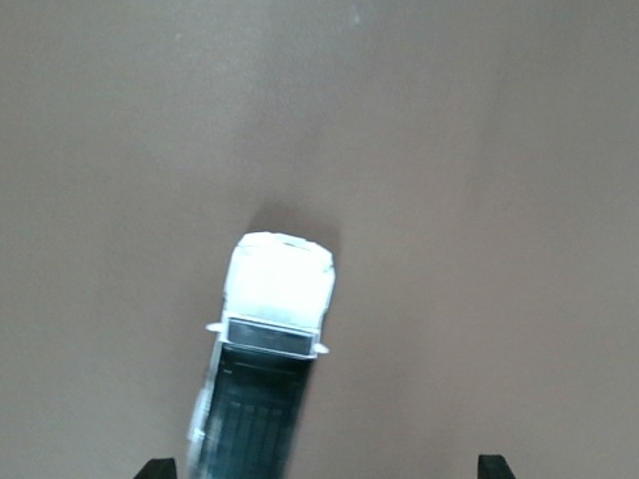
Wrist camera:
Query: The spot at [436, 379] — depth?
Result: 29.2 centimetres
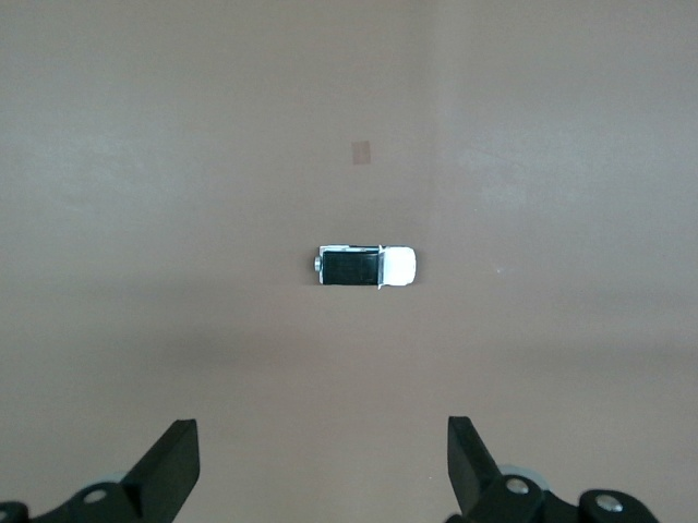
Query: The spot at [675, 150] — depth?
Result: 55.6 centimetres
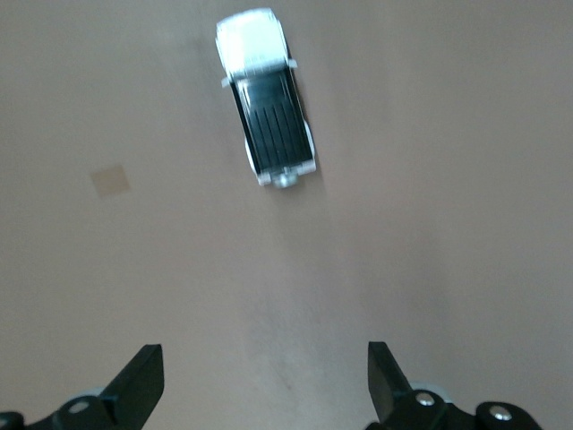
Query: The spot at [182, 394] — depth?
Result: 33.2 centimetres
